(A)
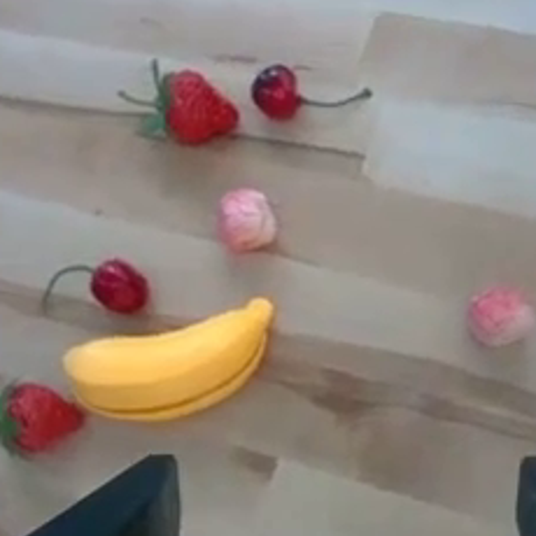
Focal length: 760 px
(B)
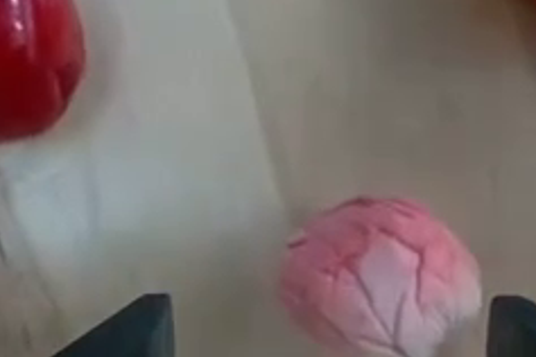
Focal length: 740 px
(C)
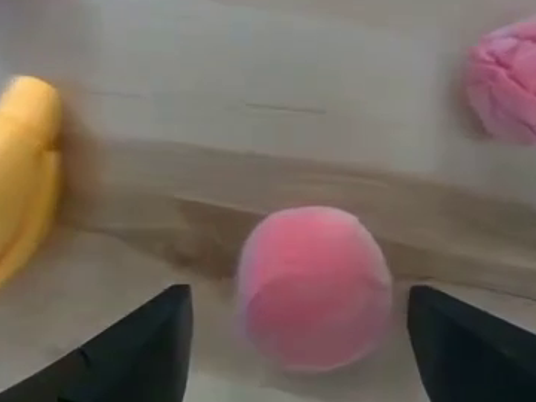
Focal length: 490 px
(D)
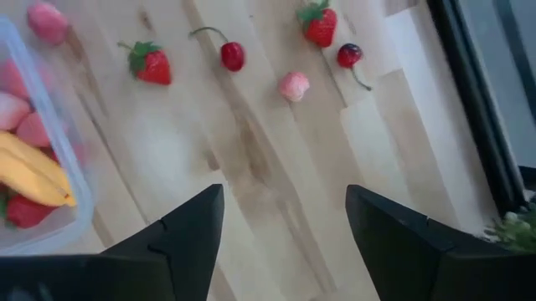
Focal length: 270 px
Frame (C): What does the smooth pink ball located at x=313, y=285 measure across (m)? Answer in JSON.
{"value_m": 0.031}
